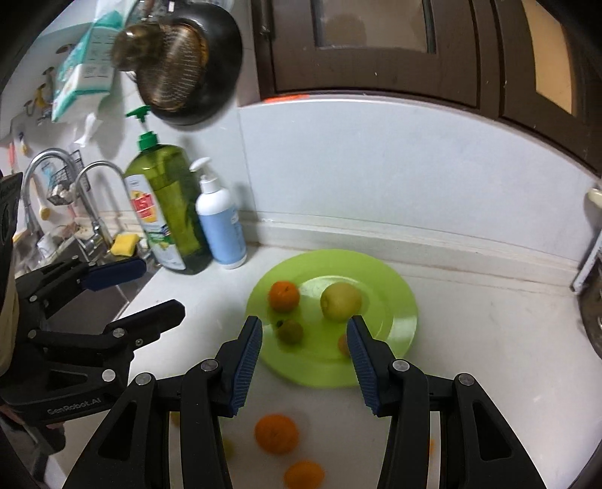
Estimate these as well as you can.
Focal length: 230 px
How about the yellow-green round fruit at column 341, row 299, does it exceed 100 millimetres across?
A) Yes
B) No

B

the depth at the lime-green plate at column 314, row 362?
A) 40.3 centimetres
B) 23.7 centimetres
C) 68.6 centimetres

B

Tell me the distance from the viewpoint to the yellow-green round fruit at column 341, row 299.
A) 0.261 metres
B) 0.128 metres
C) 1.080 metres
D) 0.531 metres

A

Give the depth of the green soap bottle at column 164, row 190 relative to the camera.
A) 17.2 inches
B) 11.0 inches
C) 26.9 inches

B

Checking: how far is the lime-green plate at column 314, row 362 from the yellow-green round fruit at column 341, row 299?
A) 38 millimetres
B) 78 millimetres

B

